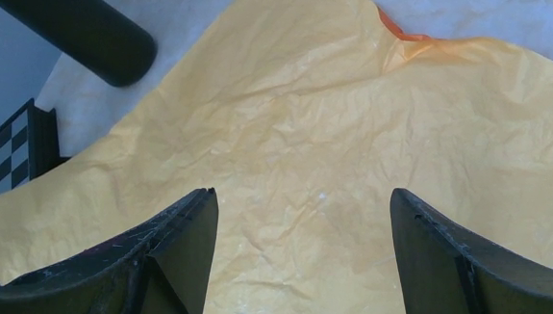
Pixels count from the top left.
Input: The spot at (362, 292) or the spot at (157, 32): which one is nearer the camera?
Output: The spot at (362, 292)
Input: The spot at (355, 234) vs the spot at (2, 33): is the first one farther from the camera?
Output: No
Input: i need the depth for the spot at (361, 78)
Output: About 41.0cm
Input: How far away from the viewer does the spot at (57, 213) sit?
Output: About 53.2cm
